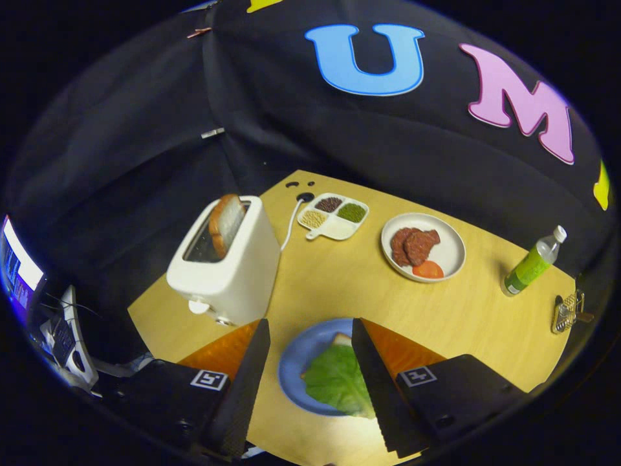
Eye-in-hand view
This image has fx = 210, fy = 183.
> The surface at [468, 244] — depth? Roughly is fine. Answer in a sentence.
The surface at [468, 244] appears at a camera distance of 0.43 m.
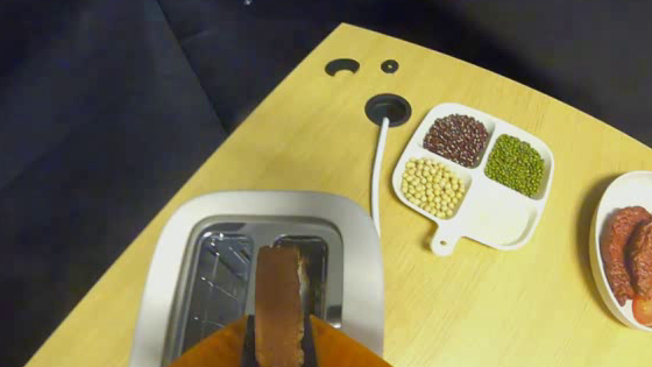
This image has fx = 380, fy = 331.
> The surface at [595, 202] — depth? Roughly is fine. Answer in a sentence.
The surface at [595, 202] appears at a camera distance of 0.36 m.
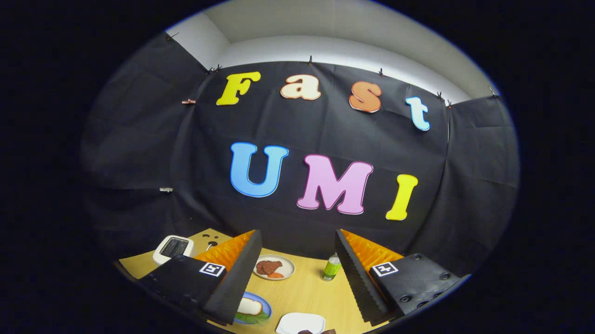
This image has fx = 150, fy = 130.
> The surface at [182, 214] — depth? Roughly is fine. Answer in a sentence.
The surface at [182, 214] appears at a camera distance of 0.87 m.
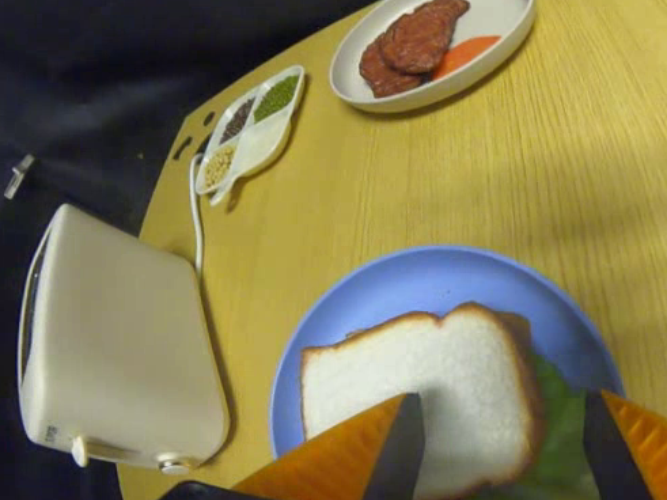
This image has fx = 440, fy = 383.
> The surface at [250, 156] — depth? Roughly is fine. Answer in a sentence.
The surface at [250, 156] appears at a camera distance of 0.46 m.
